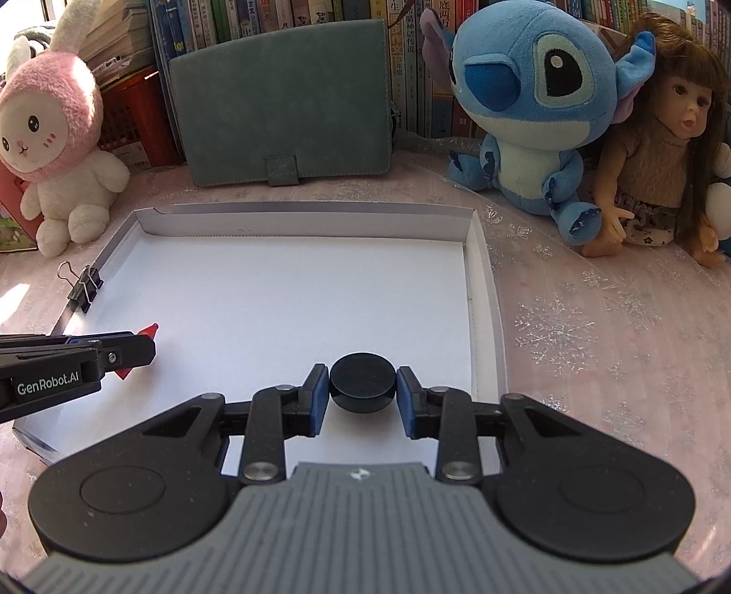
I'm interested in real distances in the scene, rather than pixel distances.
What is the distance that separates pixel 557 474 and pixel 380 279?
0.19 meters

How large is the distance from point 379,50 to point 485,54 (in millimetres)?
98

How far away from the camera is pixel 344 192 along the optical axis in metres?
0.30

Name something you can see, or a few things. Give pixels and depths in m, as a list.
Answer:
- green case [283,95]: 0.266 m
- binder clip [84,283]: 0.207 m
- black round disc [362,381]: 0.142 m

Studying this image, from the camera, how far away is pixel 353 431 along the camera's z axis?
0.17 meters

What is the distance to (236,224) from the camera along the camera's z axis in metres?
0.26

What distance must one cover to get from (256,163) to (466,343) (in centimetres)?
25.4

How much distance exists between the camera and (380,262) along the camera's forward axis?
0.24 meters

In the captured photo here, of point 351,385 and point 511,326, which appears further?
point 511,326

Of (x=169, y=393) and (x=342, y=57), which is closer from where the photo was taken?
(x=169, y=393)

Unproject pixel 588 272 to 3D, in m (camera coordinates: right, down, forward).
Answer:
(0.182, -0.015, 0.229)

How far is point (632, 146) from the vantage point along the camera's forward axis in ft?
0.69

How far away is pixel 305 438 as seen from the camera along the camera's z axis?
0.548ft

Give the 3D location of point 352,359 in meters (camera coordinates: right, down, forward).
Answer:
(-0.004, 0.031, 0.152)

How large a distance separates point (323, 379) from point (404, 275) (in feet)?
0.41

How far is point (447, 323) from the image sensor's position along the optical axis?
207mm

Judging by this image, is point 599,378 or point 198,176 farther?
point 198,176

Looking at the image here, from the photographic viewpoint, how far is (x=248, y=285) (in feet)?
0.77
